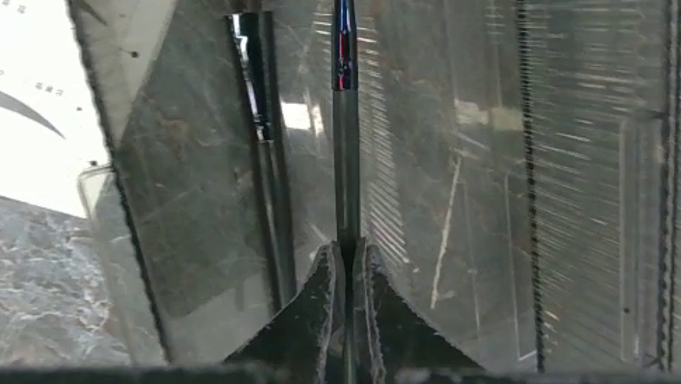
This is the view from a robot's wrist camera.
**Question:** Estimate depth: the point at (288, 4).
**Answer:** 20.3 centimetres

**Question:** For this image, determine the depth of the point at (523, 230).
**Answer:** 26.8 centimetres

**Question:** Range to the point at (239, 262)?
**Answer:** 21.9 centimetres

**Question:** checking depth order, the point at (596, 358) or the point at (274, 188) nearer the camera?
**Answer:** The point at (596, 358)

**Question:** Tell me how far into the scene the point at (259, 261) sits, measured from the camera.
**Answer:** 22.2 centimetres

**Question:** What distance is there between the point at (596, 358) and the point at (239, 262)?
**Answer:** 12.2 centimetres

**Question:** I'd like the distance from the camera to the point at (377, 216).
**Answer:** 23.7 centimetres

